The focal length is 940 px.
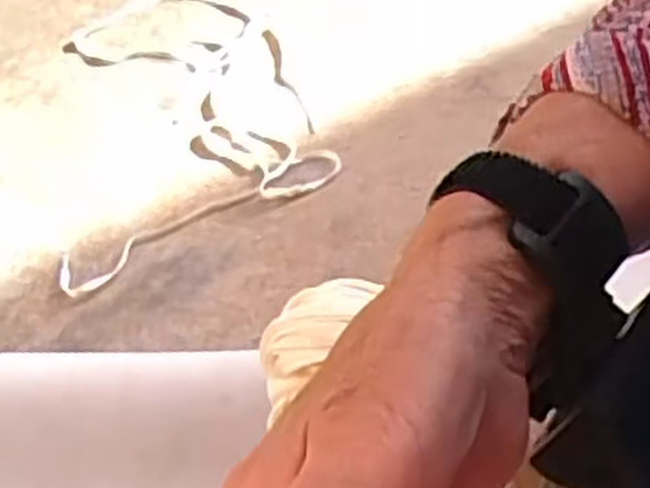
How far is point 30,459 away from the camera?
0.780m

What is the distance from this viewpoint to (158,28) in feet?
4.422

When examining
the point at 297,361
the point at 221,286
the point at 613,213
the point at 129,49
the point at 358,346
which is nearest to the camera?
the point at 358,346

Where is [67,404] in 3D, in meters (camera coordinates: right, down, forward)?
(-0.220, 0.136, 0.800)

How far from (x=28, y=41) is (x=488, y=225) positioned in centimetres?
116.5

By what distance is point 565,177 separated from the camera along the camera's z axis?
272mm

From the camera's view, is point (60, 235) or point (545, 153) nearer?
point (545, 153)

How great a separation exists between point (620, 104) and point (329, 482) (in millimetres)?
155

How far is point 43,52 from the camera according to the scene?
129.6cm

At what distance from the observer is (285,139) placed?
115.0cm

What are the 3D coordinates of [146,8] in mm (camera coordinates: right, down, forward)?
(-272, -358, 1416)

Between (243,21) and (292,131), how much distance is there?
276 millimetres

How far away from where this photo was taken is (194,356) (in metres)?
0.822

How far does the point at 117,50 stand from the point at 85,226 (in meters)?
0.305

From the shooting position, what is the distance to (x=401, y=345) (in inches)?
8.62

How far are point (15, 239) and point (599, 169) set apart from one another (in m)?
0.971

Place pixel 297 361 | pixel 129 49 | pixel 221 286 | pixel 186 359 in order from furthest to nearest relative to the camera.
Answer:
pixel 129 49 > pixel 221 286 > pixel 186 359 > pixel 297 361

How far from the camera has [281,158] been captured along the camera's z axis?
3.644 ft

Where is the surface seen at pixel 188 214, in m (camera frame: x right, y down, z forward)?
(-0.153, -0.033, 1.047)

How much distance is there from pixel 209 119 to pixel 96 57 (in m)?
0.251

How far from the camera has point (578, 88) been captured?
0.968ft

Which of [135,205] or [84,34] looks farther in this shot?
[84,34]

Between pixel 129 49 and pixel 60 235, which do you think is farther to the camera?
pixel 129 49
